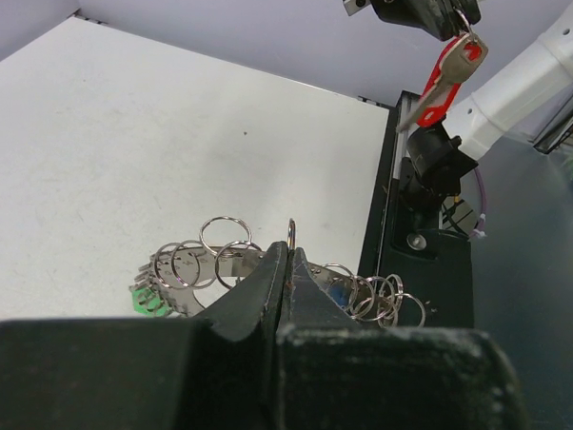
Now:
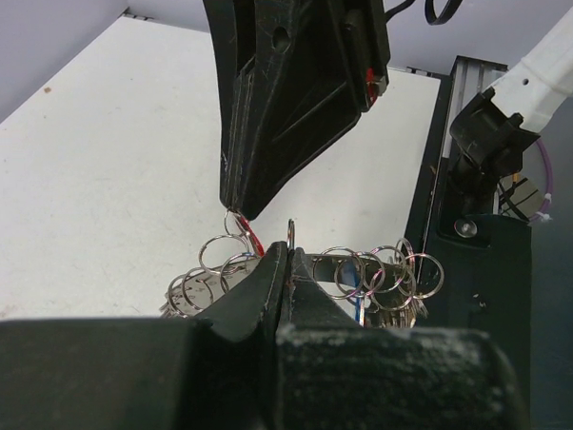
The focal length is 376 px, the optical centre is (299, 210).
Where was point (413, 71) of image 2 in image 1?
[364, 100]
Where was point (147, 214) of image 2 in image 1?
[101, 219]
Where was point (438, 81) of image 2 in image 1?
[387, 111]
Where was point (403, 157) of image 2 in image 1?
[358, 176]
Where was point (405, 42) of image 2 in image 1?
[357, 73]
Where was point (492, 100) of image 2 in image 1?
[442, 123]
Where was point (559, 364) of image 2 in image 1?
hidden
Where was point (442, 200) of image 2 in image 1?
[394, 216]
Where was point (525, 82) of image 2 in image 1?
[469, 111]
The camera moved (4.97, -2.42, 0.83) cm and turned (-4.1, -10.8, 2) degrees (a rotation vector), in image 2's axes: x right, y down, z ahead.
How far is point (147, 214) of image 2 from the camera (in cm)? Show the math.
Same point in image 1: (101, 219)
Lens distortion: small
With the camera's turn undone = (101, 219) rotated by (4.1, 10.8, -2) degrees = (184, 198)
Disparity in x = 184 - 147 = 37 px
Pixels from centre = 184 - 299 = -115 px
Depth = (focal length · move right - pixels from centre · move ahead) / disparity = (376 · 4.97 - (-115) · 0.83) / 37 = (1868.72 - (-95.45)) / 37 = 1964.17 / 37 = 53.1 cm
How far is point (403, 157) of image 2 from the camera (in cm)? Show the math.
Same point in image 1: (358, 176)
Lens distortion: small
With the camera's turn undone = (358, 176) rotated by (4.1, 10.8, -2) degrees = (433, 143)
Disparity in x = 433 - 403 = 30 px
Pixels from centre = 433 - 299 = 134 px
Depth = (focal length · move right - pixels from centre · move ahead) / disparity = (376 · 4.97 - 134 · 0.83) / 30 = (1868.72 - 111.22) / 30 = 1757.5 / 30 = 58.6 cm
